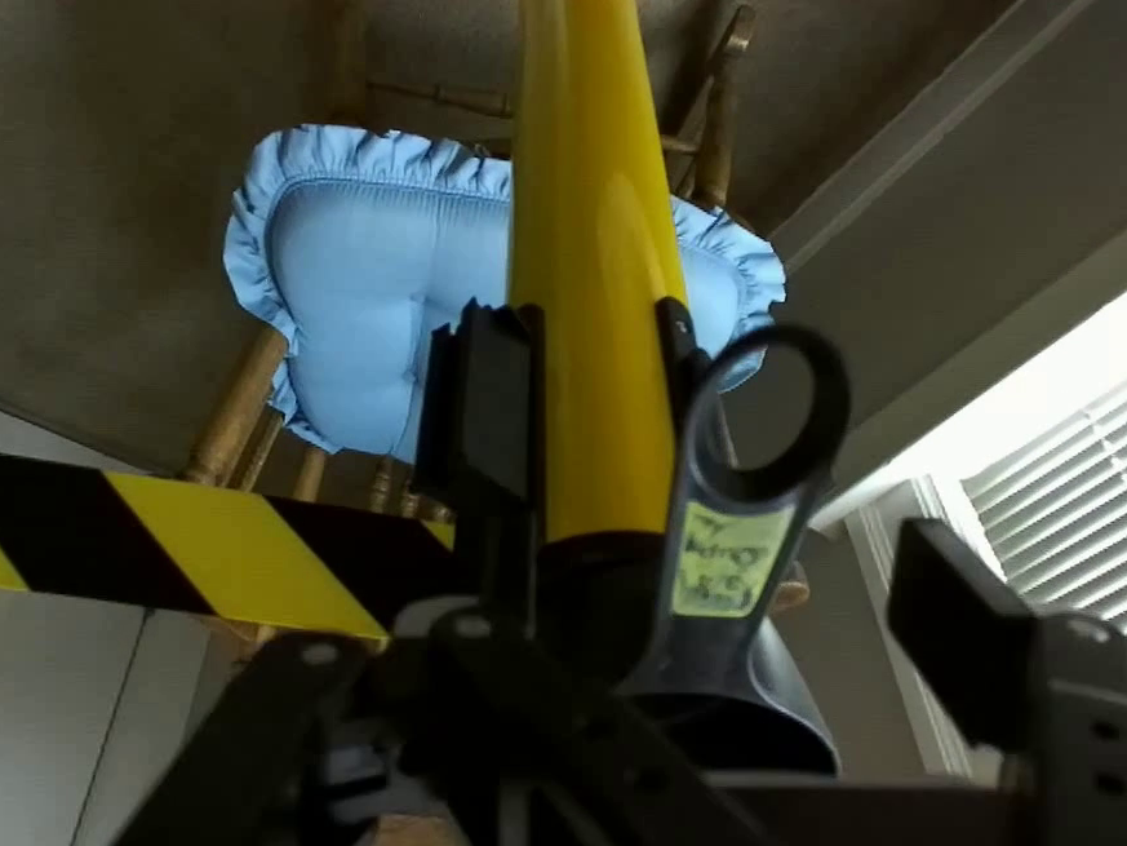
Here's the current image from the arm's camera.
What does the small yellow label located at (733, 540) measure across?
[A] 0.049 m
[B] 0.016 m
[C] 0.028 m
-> [B]
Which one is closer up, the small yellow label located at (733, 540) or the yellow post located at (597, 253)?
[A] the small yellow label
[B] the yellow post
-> [A]
